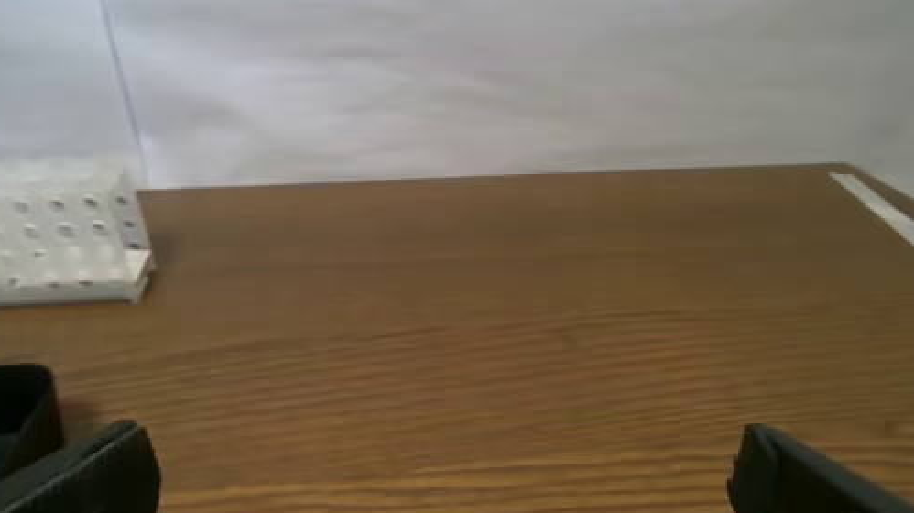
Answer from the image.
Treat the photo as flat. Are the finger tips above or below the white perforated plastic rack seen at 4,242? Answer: below
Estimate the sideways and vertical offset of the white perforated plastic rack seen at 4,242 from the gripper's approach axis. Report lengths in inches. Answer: left by 12.2 inches and down by 4.0 inches
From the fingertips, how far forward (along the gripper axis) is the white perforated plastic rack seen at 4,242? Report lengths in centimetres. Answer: approx. 29.6 centimetres
